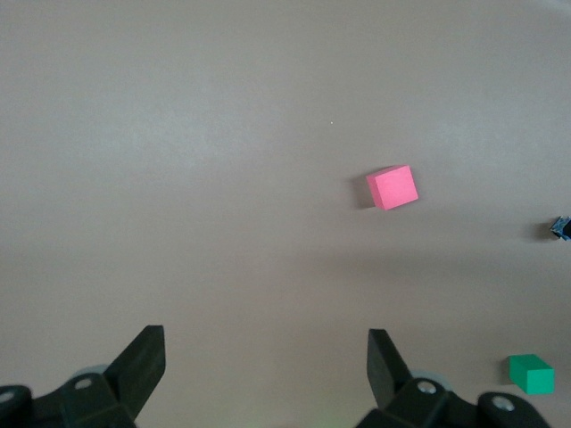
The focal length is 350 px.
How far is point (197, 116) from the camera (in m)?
0.61
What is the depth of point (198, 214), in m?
0.64
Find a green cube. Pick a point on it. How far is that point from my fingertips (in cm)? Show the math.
Where the fingertips would meet: at (266, 348), depth ≈ 16.4 cm
Green cube: at (532, 374), depth ≈ 63.3 cm
Forward = object depth - fingertip depth = 63.3 - 16.4 = 46.9 cm
Right of the fingertips ≈ 46.0 cm
Down from the fingertips ≈ 22.6 cm
Straight-line distance = √(forward² + right² + down²) = √(46.9² + 46.0² + 22.6²) = 69.5 cm
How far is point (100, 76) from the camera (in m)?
0.60
